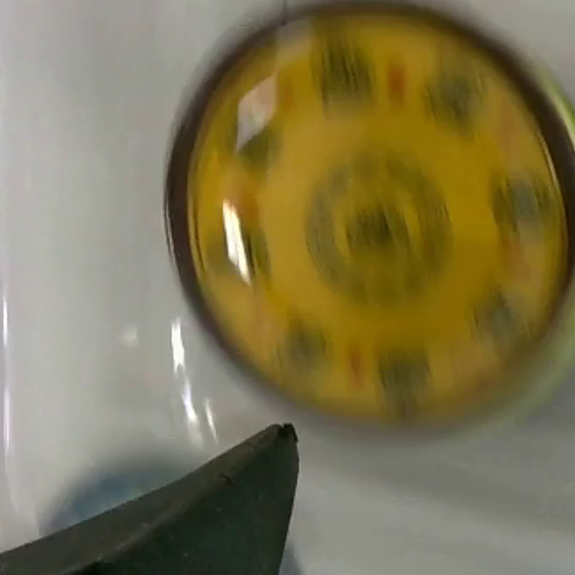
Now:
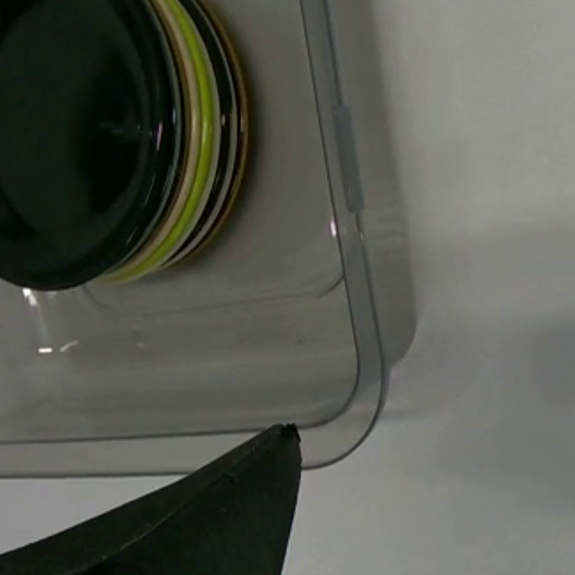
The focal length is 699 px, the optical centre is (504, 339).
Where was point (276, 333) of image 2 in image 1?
[497, 480]
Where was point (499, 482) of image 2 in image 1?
out of view
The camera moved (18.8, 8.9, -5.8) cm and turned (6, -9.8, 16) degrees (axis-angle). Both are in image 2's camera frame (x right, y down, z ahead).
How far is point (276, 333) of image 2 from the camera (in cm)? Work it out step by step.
In image 1: (497, 480)
Lens distortion: small
With the camera's turn undone = (497, 480) rotated by (-6, 9.8, -16) degrees = (669, 540)
Disparity in x = 669 - 276 = 393 px
Pixels from centre = 669 - 504 = 165 px
Depth = (focal length * move right - pixels from centre * move ahead) / disparity = (699 * 18.8 - 165 * (-5.8)) / 393 = (13141.2 - (-957)) / 393 = 14098.2 / 393 = 35.9 cm
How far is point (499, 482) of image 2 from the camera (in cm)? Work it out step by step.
In image 1: out of view, so can't triangulate
Estimated depth ~ 33.2 cm
